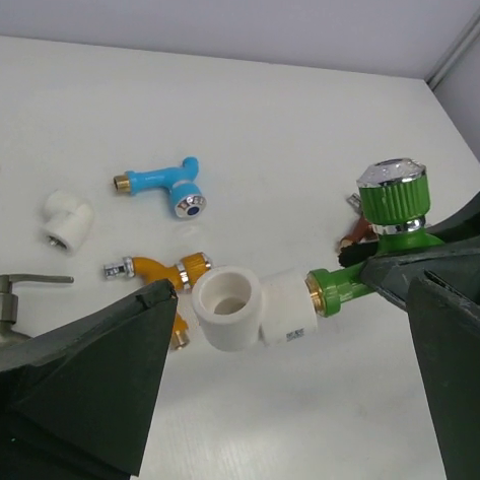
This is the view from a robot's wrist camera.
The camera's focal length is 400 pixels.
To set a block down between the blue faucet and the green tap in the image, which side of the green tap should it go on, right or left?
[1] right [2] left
2
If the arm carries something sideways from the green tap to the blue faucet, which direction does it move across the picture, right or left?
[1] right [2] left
2
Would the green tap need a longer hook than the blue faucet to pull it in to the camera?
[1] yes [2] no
2
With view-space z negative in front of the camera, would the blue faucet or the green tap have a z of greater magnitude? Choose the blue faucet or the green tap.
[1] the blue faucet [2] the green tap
1
